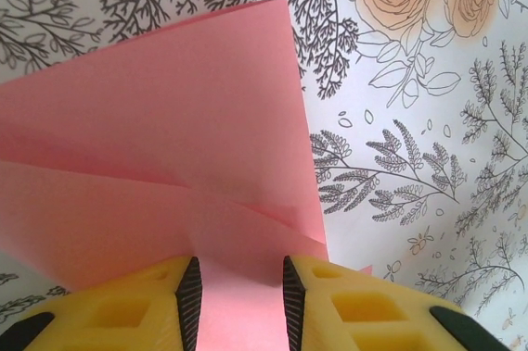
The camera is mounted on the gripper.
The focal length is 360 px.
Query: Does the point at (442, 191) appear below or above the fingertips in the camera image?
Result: above
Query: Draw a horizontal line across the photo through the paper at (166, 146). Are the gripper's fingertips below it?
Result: yes
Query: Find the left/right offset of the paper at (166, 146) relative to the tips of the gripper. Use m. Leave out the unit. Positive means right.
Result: -0.016
